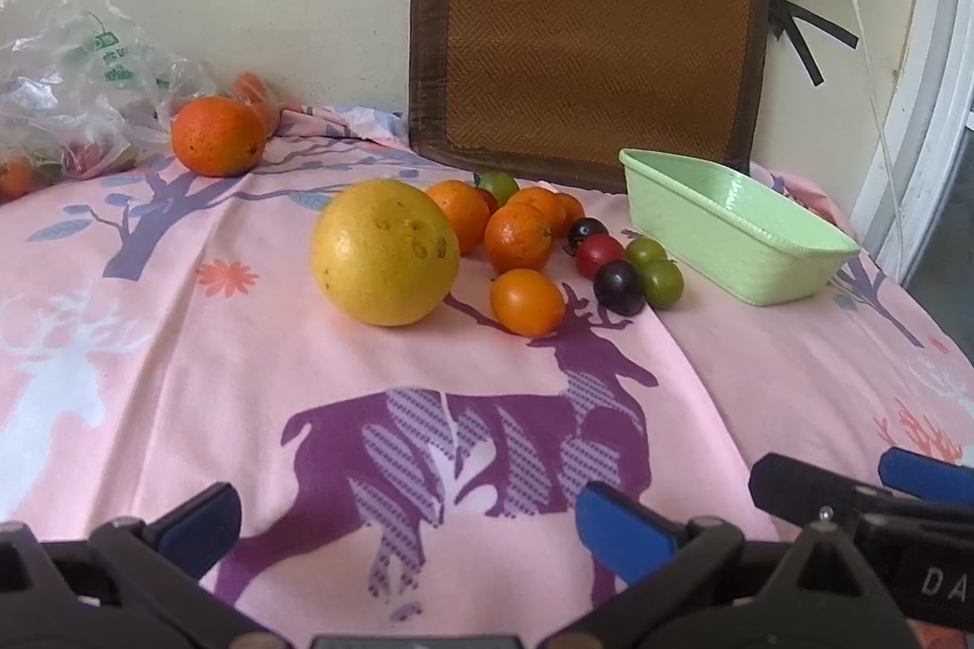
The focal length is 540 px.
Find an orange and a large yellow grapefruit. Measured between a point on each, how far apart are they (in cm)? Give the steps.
Orange: pixel (516, 240), depth ~ 26.3 cm
Large yellow grapefruit: pixel (384, 250), depth ~ 20.3 cm
Gap across the image ~ 6.5 cm
Depth gap = 26.3 - 20.3 = 6.0 cm
Straight-line distance = sqrt(gap across the image**2 + depth gap**2) = sqrt(6.5**2 + 6.0**2) = 8.8 cm
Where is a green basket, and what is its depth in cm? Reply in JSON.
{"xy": [735, 230], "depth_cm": 28.0}
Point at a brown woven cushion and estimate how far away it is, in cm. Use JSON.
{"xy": [587, 16], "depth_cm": 42.3}
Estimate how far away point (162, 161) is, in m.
0.381
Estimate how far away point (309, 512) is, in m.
0.160
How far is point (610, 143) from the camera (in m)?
0.498
